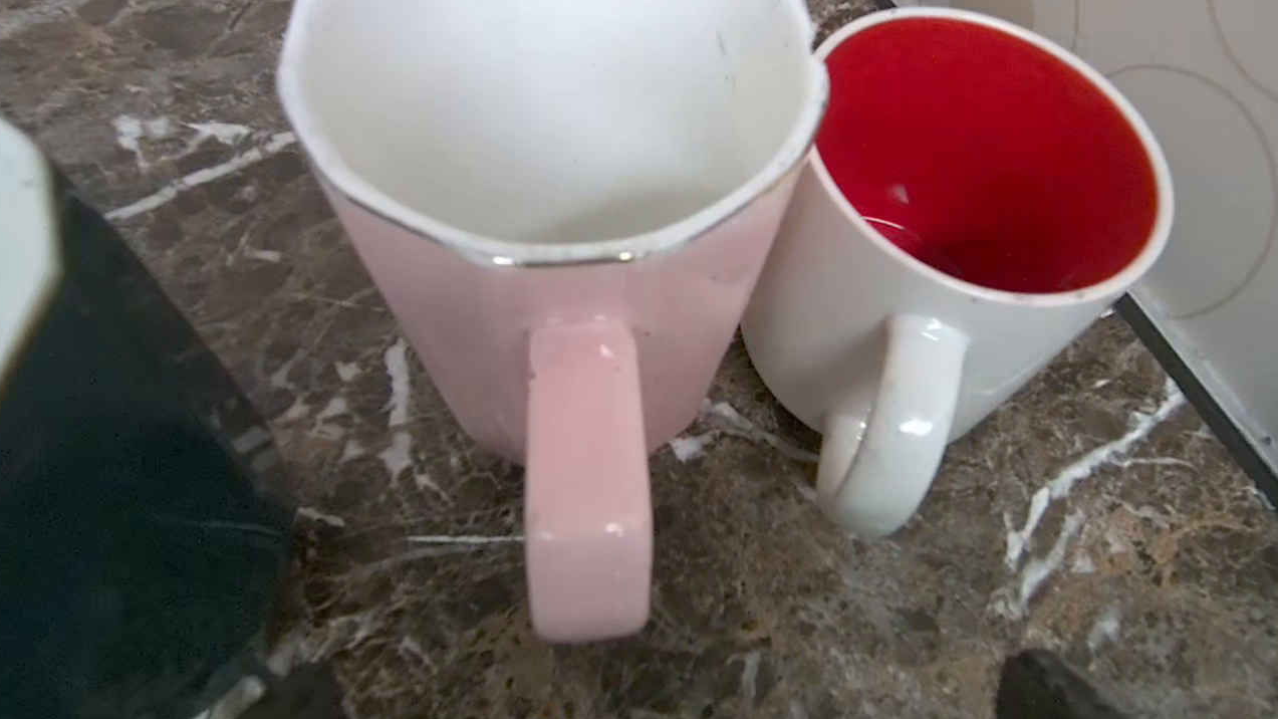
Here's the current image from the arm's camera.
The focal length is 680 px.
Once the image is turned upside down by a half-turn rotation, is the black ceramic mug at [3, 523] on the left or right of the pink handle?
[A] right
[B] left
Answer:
[A]
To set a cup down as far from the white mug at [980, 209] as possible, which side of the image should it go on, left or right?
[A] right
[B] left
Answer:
[B]
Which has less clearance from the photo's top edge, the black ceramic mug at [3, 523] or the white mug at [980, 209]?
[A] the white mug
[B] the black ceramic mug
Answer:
[A]
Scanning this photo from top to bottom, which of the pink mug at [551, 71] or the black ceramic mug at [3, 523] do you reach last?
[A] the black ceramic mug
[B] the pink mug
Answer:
[A]
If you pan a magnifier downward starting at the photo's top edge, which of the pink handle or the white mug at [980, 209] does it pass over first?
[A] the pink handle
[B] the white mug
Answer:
[B]
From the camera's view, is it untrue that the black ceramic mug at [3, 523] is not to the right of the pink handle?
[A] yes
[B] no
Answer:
[B]
